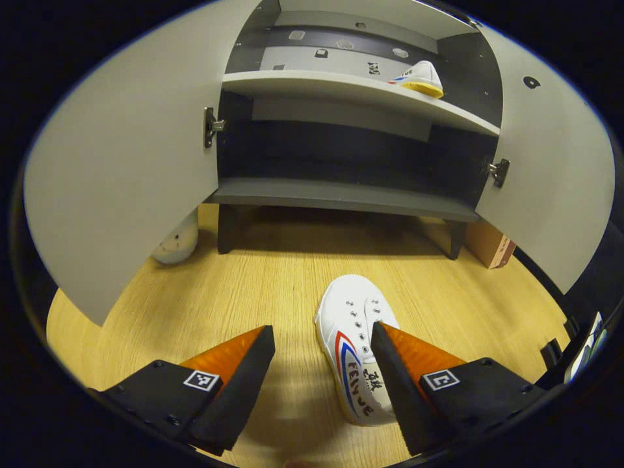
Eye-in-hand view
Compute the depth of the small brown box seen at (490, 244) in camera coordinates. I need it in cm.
Seen from the camera, the small brown box seen at (490, 244) lies at a depth of 33 centimeters.
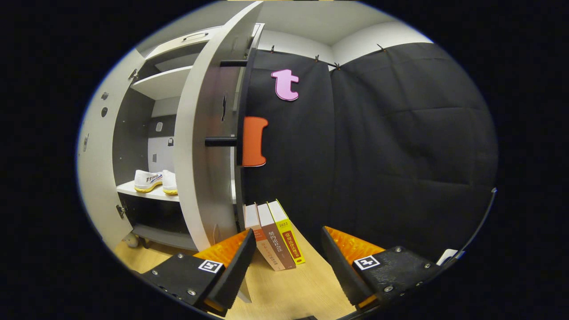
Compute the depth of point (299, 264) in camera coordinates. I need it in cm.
Seen from the camera, point (299, 264) lies at a depth of 45 centimeters.
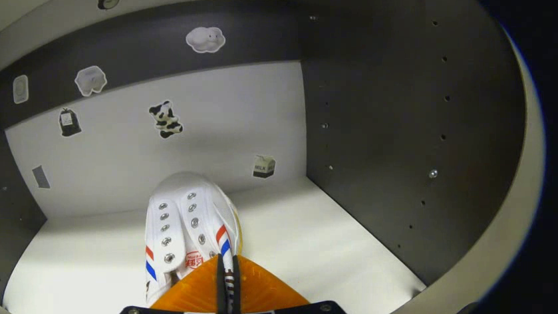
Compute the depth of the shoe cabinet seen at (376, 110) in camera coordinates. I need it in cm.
Seen from the camera, the shoe cabinet seen at (376, 110) lies at a depth of 19 centimeters.
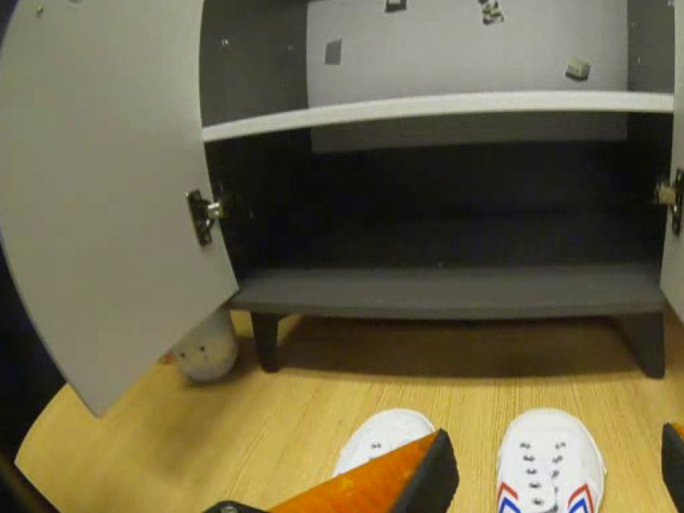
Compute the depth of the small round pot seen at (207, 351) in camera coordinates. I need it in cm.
Seen from the camera, the small round pot seen at (207, 351) lies at a depth of 55 centimeters.
